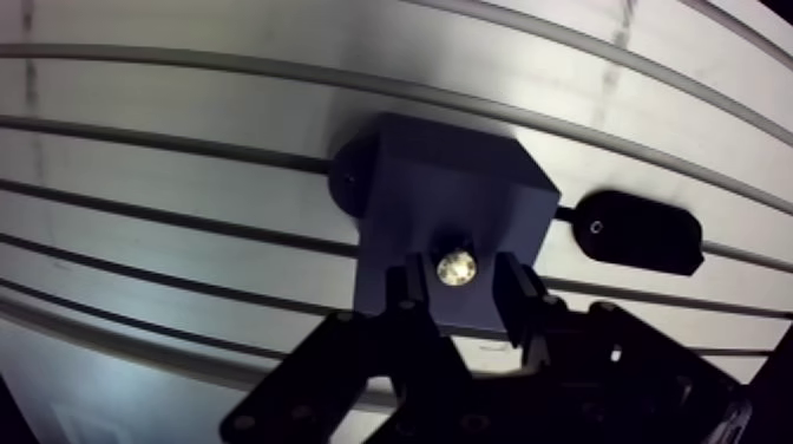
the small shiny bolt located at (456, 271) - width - 1.6 cm.
